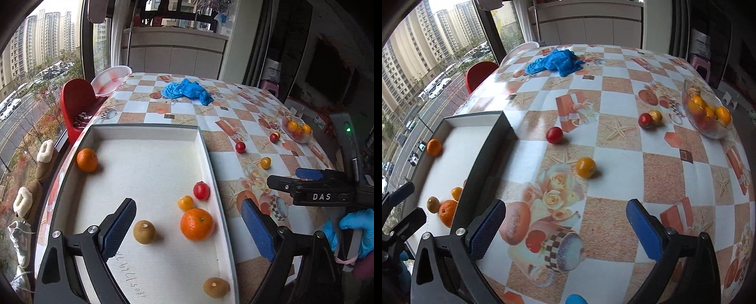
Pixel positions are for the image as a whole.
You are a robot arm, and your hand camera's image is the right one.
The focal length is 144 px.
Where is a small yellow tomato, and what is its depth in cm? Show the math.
Pixel: (586, 167)
Opposite edges: (575, 168), (596, 168)
Size in pixels = 596 - 575 = 21 px
Real size ≈ 2.2 cm
Distance from the camera = focal length * real size / size in pixels = 144 * 2.2 / 21 = 15.1 cm
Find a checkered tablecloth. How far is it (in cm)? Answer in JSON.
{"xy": [618, 98], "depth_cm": 22.8}
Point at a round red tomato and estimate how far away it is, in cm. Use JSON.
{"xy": [554, 135], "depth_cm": 18.2}
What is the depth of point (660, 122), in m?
0.189
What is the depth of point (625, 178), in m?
0.155
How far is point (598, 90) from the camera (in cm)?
24.8
